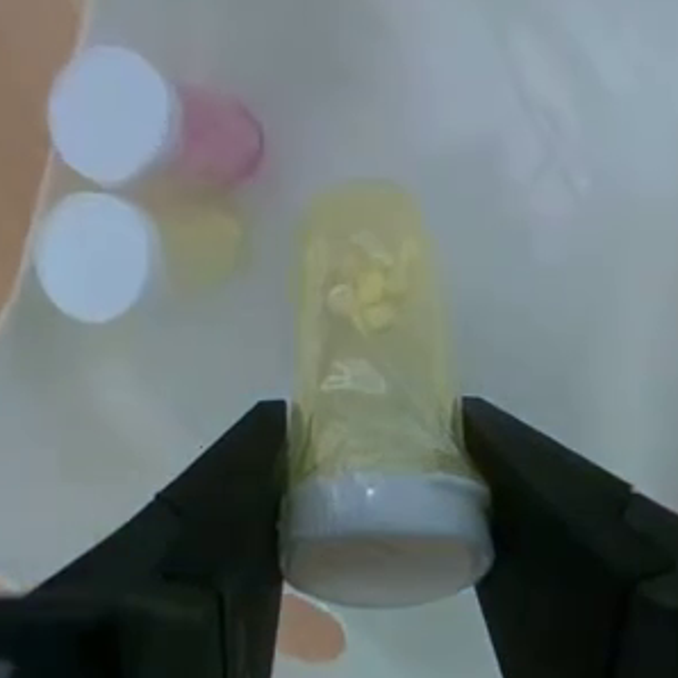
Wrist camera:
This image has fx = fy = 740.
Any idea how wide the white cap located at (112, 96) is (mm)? Around 26 millimetres
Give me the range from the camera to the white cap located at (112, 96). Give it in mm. Around 142 millimetres
